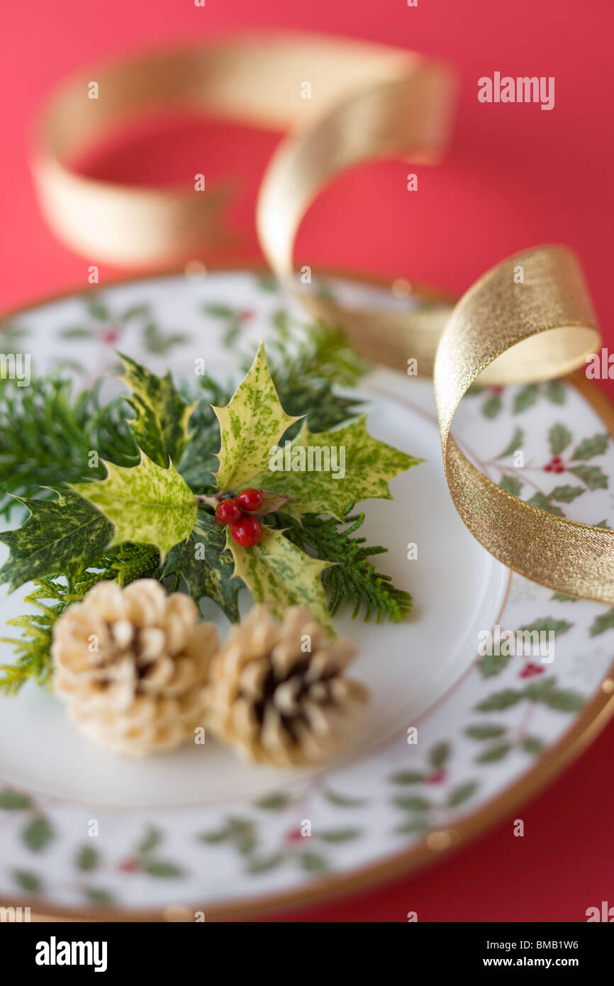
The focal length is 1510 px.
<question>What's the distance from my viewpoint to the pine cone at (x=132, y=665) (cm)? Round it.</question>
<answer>34 cm</answer>
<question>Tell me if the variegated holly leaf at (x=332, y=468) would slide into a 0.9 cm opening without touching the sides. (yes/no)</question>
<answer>no</answer>
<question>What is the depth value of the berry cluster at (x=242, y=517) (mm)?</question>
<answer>383 mm</answer>
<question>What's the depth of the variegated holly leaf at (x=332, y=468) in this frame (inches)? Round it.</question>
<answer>15 in</answer>
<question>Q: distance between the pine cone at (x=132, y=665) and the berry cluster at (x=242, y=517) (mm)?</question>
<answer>57 mm</answer>
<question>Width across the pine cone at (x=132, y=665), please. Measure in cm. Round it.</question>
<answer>4 cm</answer>
